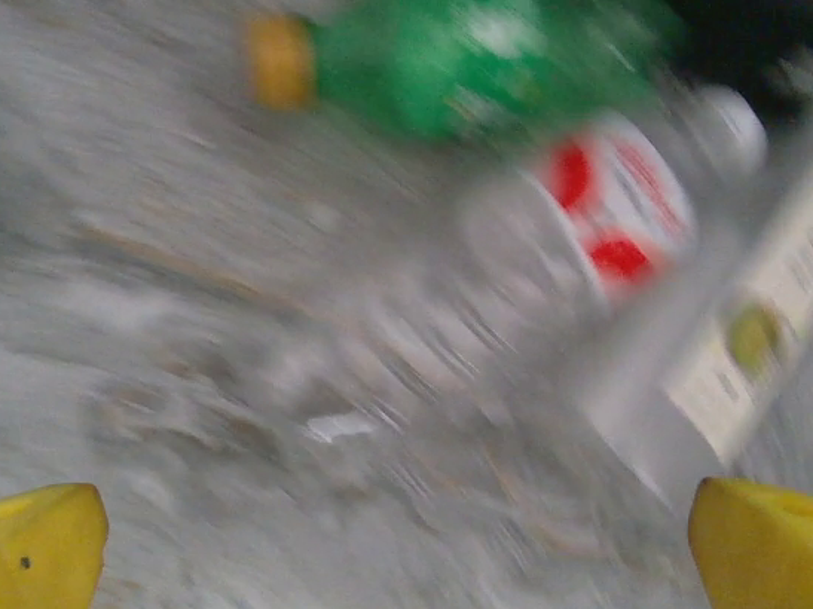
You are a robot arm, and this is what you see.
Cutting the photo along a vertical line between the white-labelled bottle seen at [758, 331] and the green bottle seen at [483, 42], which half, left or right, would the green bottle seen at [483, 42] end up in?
Left
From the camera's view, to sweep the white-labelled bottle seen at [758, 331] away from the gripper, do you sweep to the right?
Yes
